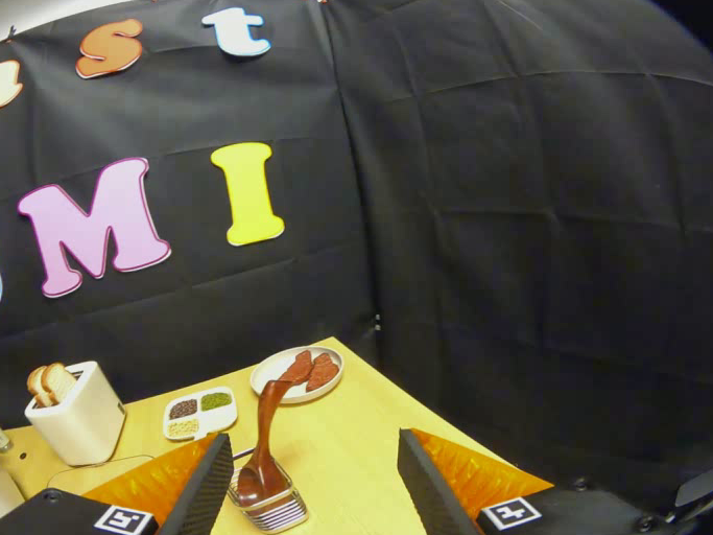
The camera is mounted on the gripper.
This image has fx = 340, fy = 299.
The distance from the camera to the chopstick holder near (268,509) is 25.9 cm.
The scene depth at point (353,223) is 105.2 cm.
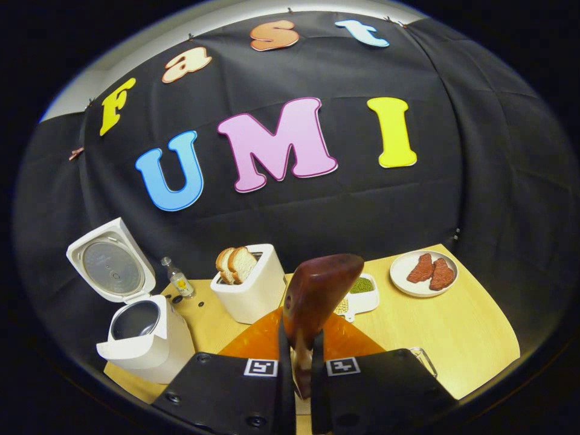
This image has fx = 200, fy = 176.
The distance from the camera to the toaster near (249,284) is 39.4 cm.
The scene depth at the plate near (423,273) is 42.7 cm.
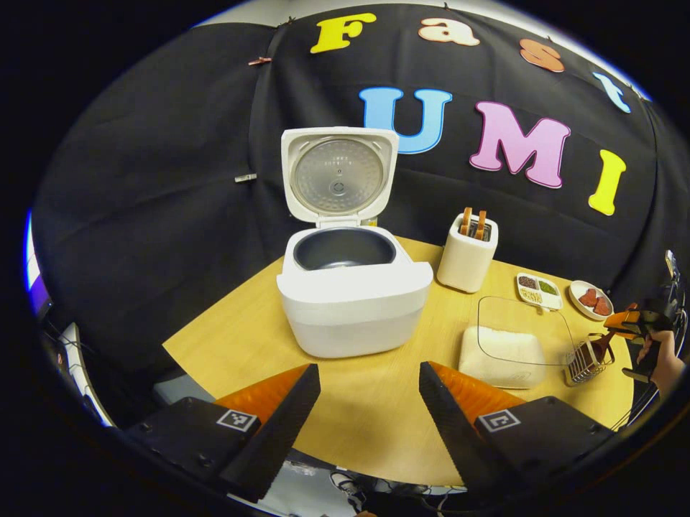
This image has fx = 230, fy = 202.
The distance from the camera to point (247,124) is 77.9 cm.
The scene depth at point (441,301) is 51.8 cm.
